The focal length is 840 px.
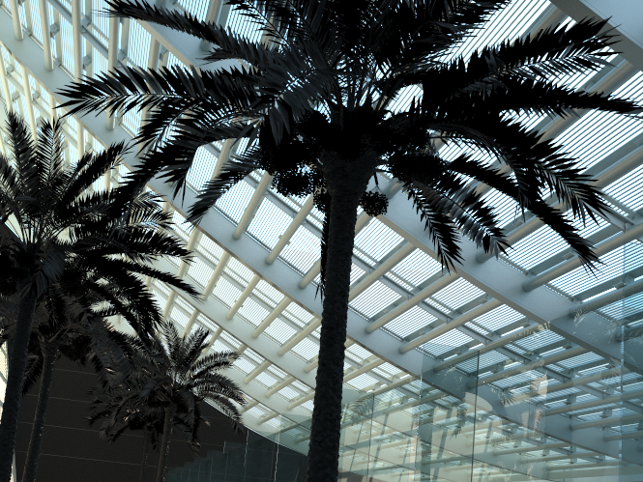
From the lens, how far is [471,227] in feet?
31.9

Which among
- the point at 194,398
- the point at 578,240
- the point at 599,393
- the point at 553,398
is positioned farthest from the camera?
the point at 194,398

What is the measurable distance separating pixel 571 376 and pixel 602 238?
7602 millimetres

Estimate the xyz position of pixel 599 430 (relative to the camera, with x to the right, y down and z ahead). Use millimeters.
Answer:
(1763, 1198, 5277)

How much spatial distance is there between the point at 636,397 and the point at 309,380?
21642 mm

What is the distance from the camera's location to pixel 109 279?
12.7m

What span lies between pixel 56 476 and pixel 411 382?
2971 cm

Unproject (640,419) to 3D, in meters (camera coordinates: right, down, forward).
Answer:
(1.63, 0.91, 4.26)

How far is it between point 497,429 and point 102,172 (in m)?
9.00

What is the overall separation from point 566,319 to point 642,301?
1.51 m

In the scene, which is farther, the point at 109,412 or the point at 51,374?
the point at 109,412

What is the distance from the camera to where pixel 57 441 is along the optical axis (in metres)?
34.9

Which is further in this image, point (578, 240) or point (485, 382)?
point (578, 240)

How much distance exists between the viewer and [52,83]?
19.9 metres

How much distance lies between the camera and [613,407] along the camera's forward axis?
5.19 m

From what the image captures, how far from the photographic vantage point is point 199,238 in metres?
22.6

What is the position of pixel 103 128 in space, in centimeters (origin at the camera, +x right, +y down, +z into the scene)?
(-503, -255, 1986)

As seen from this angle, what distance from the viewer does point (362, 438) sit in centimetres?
967

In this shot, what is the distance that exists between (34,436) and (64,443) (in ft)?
62.0

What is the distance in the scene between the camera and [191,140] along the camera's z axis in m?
6.70

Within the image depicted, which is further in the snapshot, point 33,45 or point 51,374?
point 33,45

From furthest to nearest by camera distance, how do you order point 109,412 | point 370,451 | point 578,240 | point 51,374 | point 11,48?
point 109,412, point 11,48, point 51,374, point 370,451, point 578,240

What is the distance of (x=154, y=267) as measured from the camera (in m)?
25.4
